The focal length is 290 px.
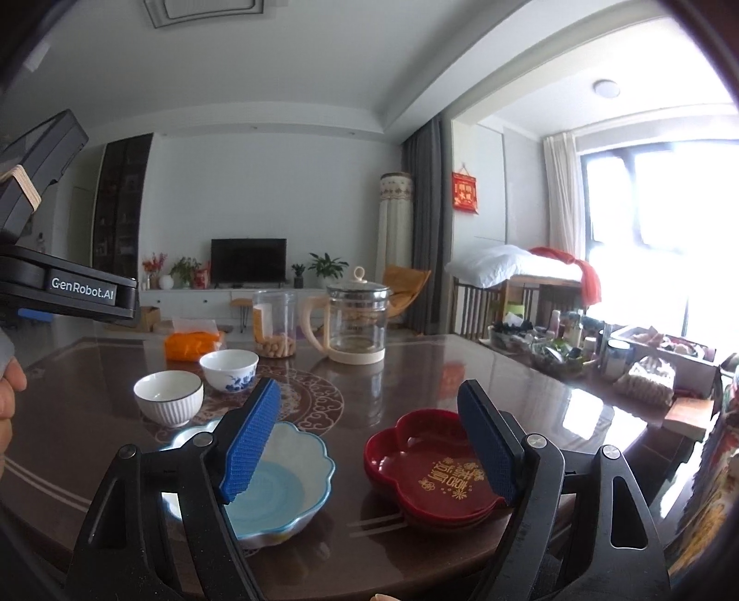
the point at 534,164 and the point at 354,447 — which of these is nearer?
the point at 354,447

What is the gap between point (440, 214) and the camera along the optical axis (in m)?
2.687

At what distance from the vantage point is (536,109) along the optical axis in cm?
211.8

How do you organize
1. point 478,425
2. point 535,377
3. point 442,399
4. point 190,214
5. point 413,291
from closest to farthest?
point 478,425 < point 442,399 < point 535,377 < point 413,291 < point 190,214

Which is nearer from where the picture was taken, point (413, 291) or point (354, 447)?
point (354, 447)

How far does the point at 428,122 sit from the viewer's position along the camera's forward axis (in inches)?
101.64

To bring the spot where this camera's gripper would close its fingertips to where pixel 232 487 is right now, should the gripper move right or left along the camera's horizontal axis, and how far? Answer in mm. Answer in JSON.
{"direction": "left", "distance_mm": 41}

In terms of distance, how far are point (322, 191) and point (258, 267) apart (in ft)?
3.688

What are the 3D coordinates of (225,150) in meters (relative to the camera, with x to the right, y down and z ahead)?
(-1.641, -1.830, 2.693)

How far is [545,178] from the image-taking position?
2881 millimetres

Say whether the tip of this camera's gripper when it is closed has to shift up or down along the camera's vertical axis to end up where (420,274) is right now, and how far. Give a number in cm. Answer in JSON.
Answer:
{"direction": "up", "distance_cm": 31.7}

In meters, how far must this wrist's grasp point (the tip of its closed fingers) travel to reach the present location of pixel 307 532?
0.189

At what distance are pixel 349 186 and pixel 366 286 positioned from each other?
2846 millimetres

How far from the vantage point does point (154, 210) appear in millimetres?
2539

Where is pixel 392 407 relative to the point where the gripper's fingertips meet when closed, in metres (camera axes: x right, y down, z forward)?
(0.044, 0.133, 0.326)

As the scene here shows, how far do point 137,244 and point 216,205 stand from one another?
3.450 ft

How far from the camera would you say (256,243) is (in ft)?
9.531

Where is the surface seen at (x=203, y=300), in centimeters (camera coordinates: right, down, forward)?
(-171.9, -6.3, 269.4)

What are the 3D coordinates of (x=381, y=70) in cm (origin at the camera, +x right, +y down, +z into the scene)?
(14.7, -220.9, 199.3)

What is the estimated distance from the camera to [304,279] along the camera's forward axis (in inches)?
122.98

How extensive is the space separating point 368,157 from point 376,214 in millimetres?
741

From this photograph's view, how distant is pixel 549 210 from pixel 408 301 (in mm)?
2339

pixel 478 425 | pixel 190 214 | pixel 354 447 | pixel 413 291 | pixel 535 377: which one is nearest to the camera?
pixel 478 425

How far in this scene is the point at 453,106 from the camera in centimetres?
228.5

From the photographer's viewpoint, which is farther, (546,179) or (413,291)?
(546,179)

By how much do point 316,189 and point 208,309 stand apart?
1.787m

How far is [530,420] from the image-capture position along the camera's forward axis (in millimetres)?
389
